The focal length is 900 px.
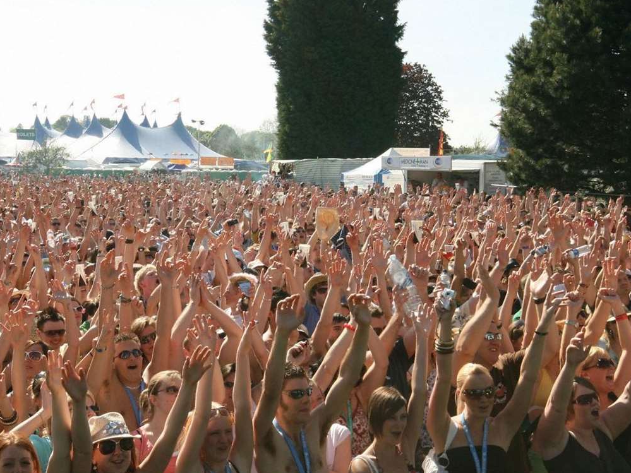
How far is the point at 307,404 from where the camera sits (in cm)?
406

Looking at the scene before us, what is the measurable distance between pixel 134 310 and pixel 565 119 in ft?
83.9

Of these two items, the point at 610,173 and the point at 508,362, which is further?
the point at 610,173

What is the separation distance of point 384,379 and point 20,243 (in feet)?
16.1

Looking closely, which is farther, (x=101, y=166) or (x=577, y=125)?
(x=101, y=166)

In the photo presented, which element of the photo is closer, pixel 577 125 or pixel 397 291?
pixel 397 291

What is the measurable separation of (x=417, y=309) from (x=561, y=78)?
25563mm

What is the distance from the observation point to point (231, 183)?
29.5 m

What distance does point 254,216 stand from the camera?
14.2 m

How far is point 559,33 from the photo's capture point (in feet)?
95.8

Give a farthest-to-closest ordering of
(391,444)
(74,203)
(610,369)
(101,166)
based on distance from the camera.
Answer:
1. (101,166)
2. (74,203)
3. (610,369)
4. (391,444)

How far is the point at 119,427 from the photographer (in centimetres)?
364

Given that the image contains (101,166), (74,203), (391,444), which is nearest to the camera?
(391,444)

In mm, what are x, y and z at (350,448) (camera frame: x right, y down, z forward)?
(177, 1070, 4567)

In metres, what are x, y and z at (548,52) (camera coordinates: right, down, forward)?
(7.59, -6.01, 30.26)

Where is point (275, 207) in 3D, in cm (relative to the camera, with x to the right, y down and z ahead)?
(-76, -54, 1672)

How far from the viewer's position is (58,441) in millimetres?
3459

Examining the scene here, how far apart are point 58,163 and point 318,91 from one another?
2578 centimetres

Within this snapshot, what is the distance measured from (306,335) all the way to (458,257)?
356cm

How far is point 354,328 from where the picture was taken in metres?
5.18

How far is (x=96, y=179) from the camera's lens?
125 ft

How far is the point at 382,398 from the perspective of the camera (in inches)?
162

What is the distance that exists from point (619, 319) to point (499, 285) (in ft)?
8.23
